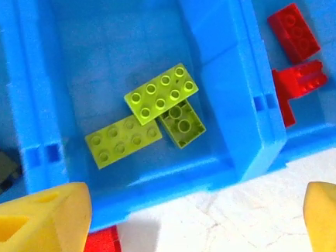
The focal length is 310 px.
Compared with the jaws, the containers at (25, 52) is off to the left.
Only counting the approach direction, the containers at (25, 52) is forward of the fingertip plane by 10.5 cm.
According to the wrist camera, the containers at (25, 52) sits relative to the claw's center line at 1.0 cm up.
